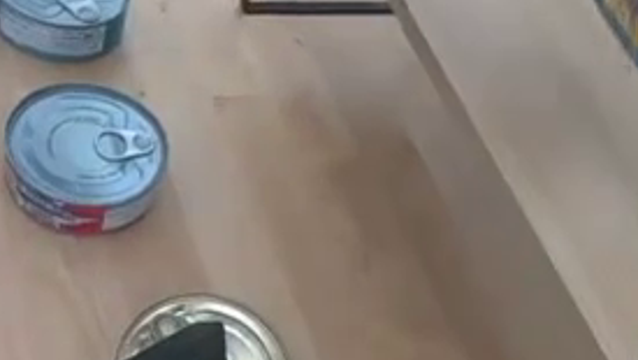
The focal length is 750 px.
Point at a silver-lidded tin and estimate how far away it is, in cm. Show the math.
Location: (84, 138)
Opposite edges: (8, 159), (165, 159)
Apparent size = 165 − 8 = 157 px
Real size ≈ 8.2 cm
Distance = focal length × real size / apparent size = 750 × 8.2 / 157 = 39.2 cm
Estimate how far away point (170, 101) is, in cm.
49.6
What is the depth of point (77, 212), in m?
0.399
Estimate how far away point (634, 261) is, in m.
0.361
